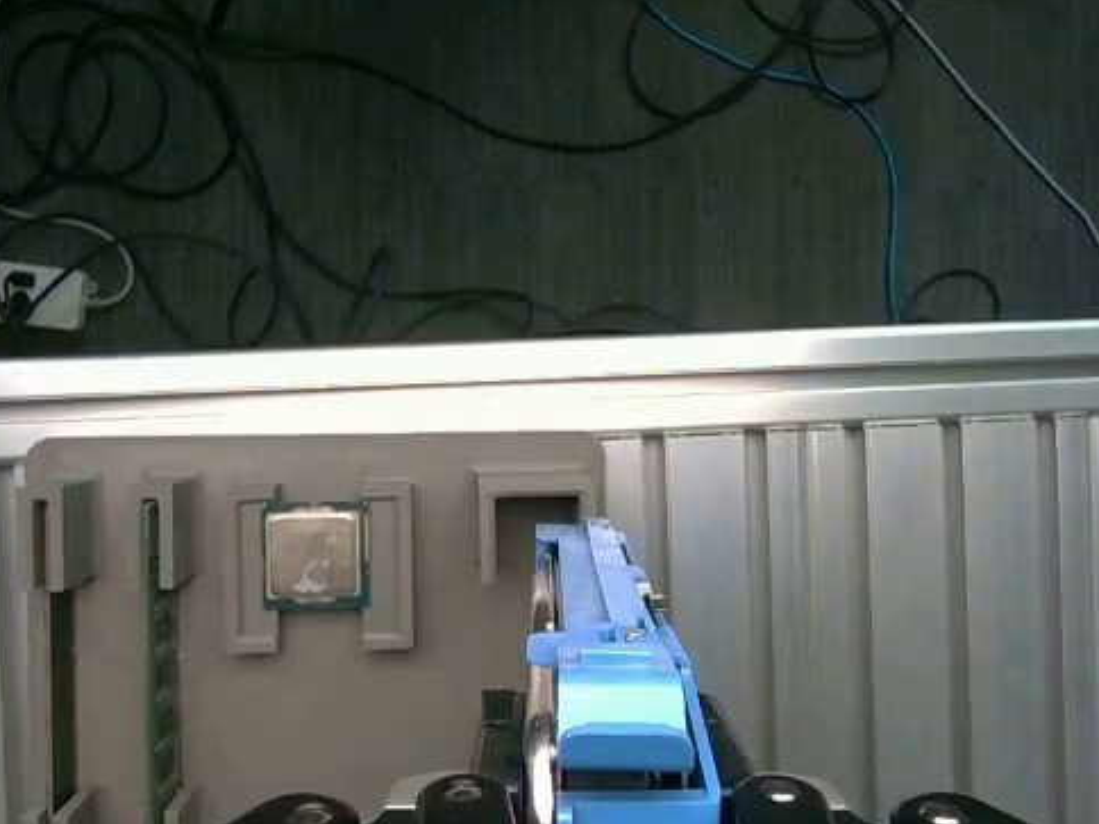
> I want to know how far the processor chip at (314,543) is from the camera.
31.3 cm
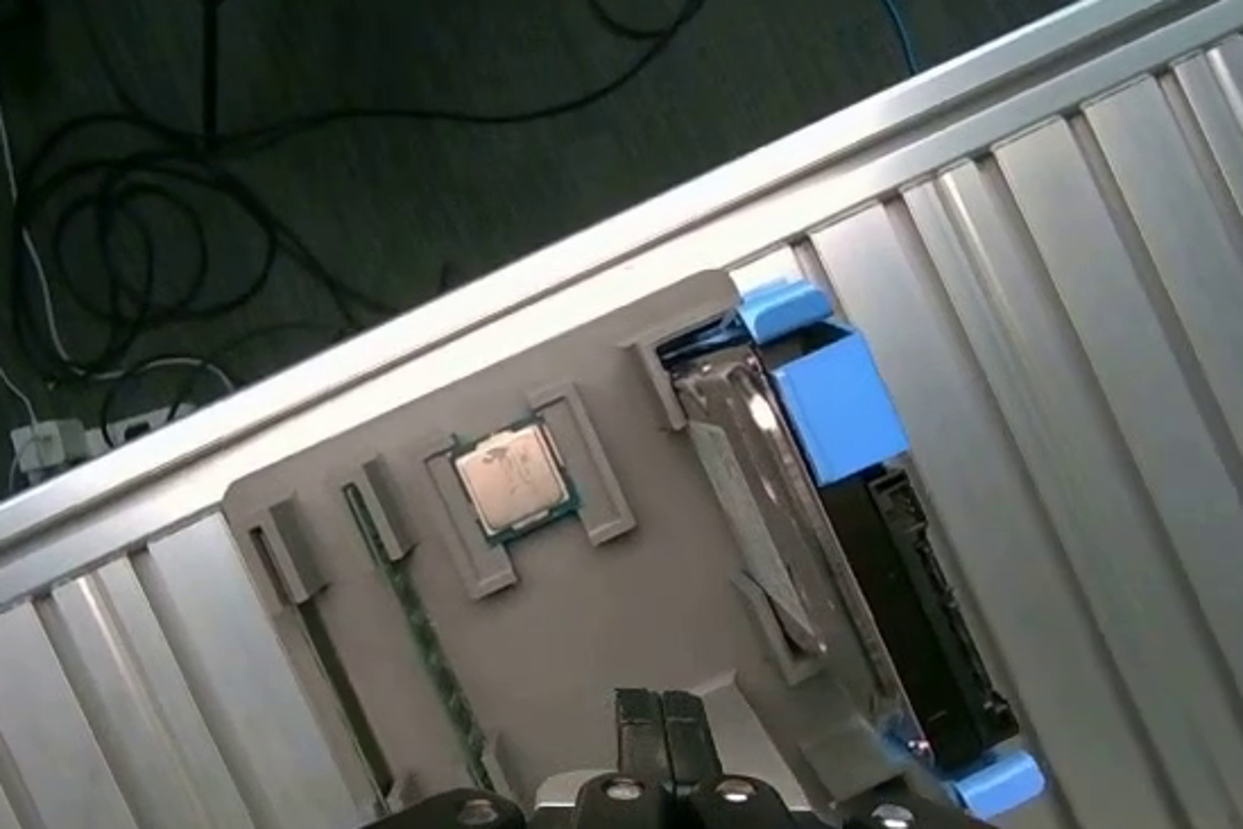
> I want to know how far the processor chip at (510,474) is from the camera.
32.0 cm
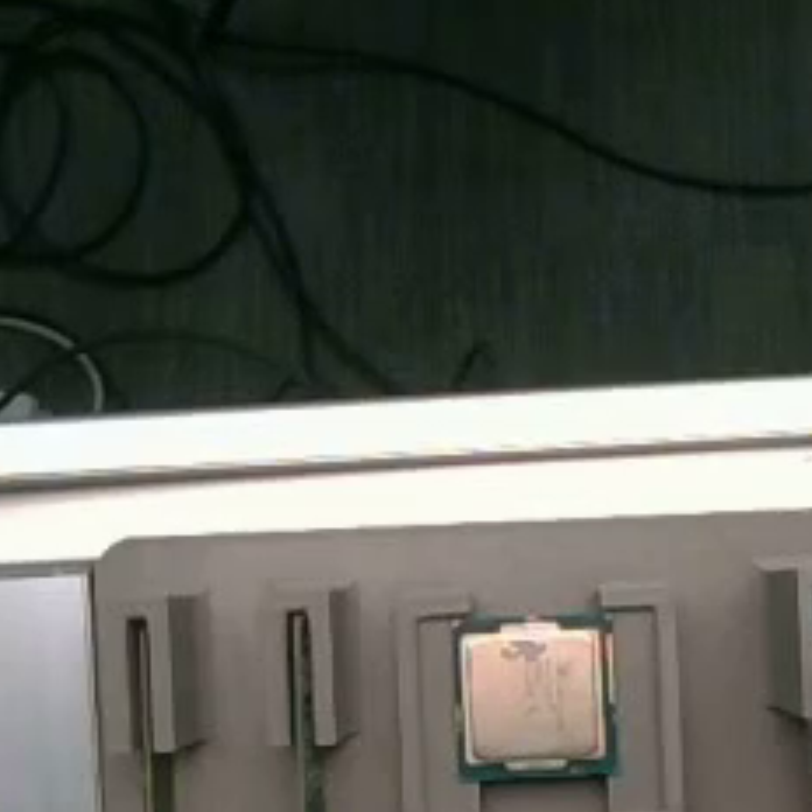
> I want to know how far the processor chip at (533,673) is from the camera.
32.1 cm
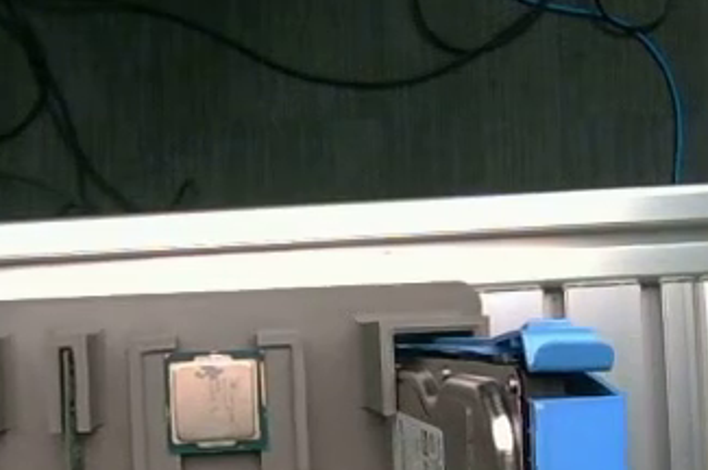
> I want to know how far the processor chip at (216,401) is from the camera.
31.8 cm
